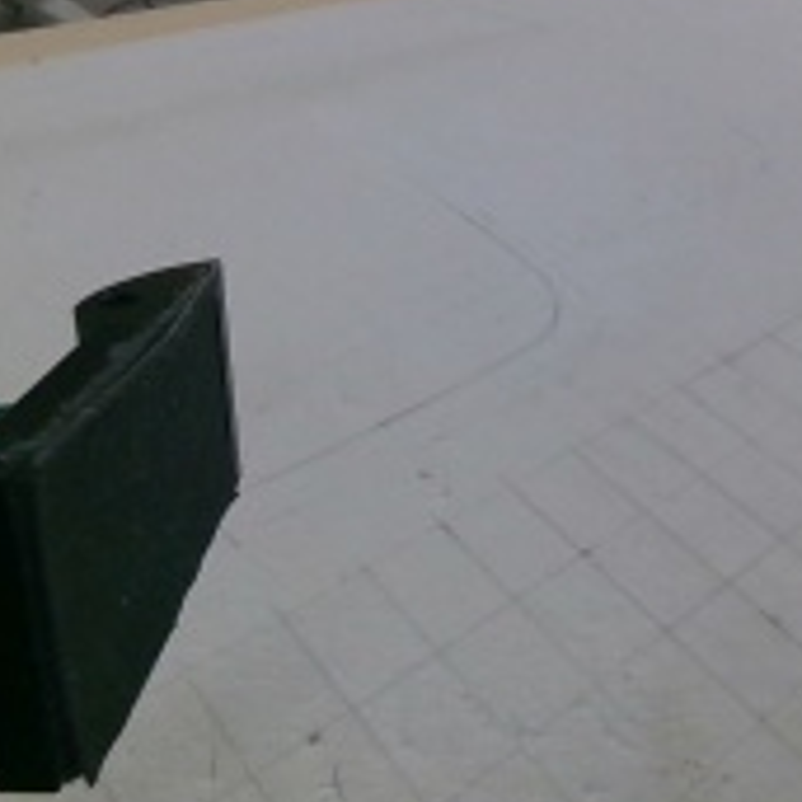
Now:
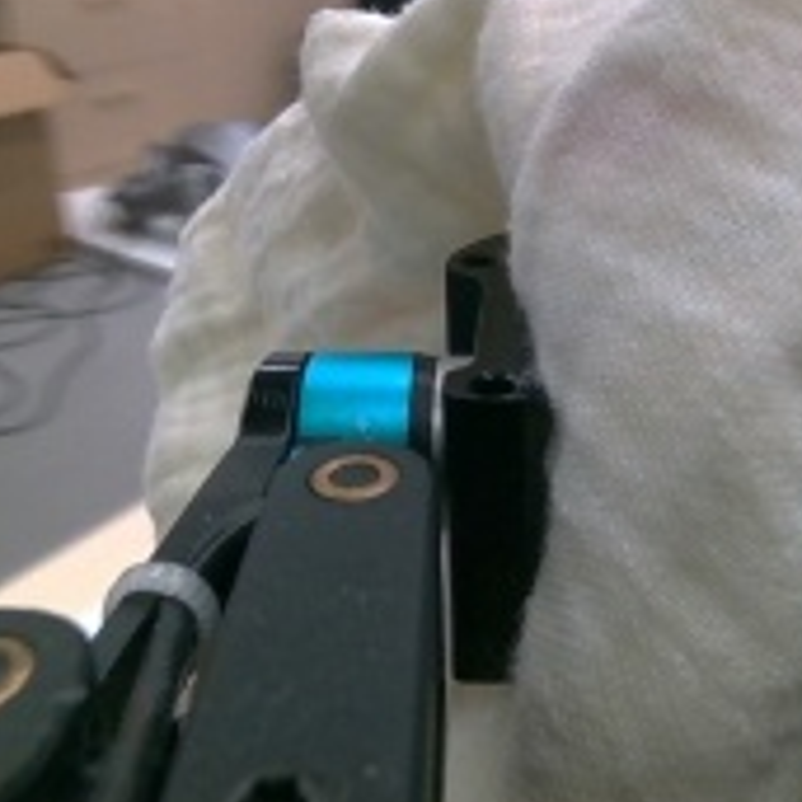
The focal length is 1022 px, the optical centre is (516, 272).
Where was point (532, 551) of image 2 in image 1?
moved
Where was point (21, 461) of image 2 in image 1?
hidden
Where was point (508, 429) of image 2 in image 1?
moved
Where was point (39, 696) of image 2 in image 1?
on the gripper
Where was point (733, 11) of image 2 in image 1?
out of view
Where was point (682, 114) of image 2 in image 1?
out of view
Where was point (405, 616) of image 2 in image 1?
on the gripper
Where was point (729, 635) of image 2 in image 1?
out of view
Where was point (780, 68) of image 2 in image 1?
out of view
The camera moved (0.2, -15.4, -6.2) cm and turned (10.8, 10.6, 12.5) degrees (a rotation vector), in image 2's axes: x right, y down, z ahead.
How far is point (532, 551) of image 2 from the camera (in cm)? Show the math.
Match in image 1: it moved, so can't triangulate
Estimated depth ≈ 8.1 cm
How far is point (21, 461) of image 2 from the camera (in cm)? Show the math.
Match in image 1: hidden, so can't triangulate
Estimated depth ≈ 173.4 cm
